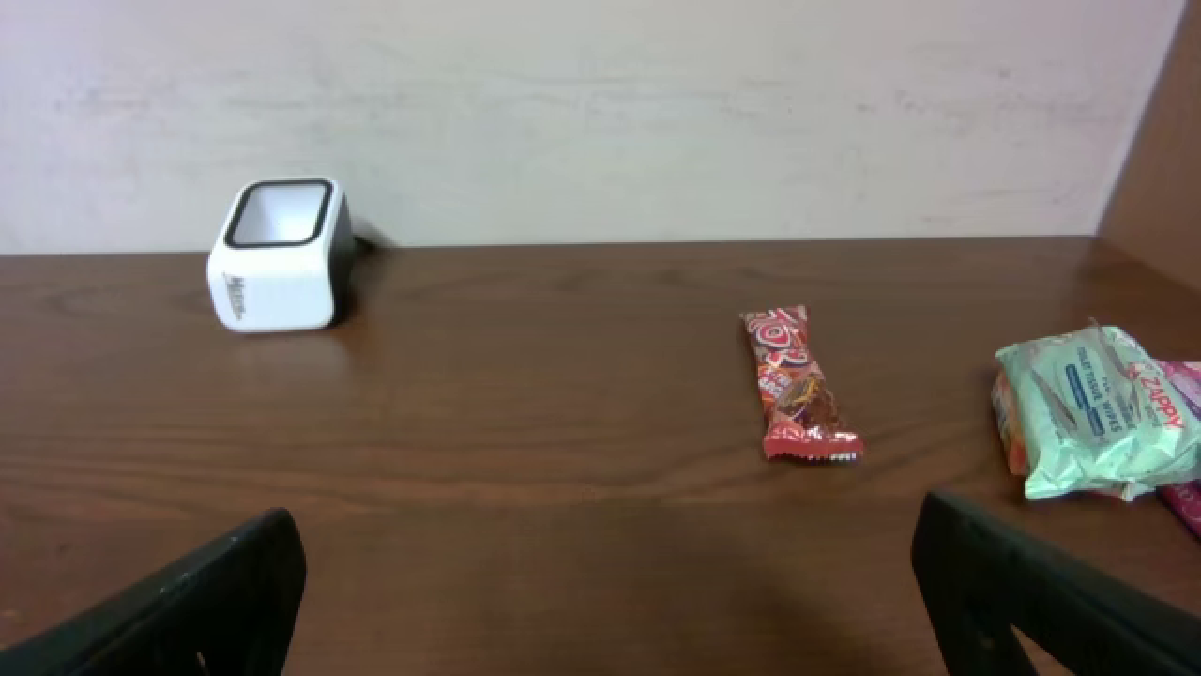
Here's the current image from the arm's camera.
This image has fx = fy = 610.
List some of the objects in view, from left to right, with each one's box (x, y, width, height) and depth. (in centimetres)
1. white plastic cube device: [206, 178, 149, 154]; 44.1 cm
2. red snack wrapper: [741, 306, 122, 156]; 34.5 cm
3. light green snack packet: [996, 327, 205, 174]; 30.5 cm
4. red snack wrapper: [1158, 481, 43, 56]; 30.7 cm

